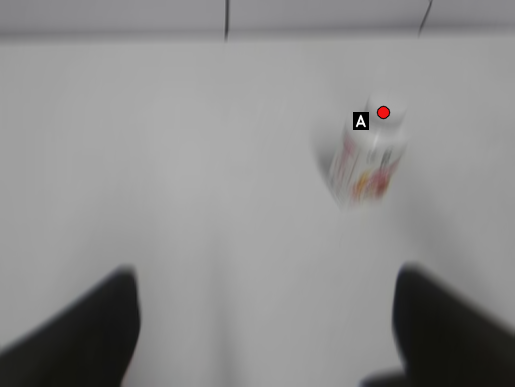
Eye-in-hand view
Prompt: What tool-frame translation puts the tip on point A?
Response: 10.2cm right, 1.0cm up and 23.8cm forward

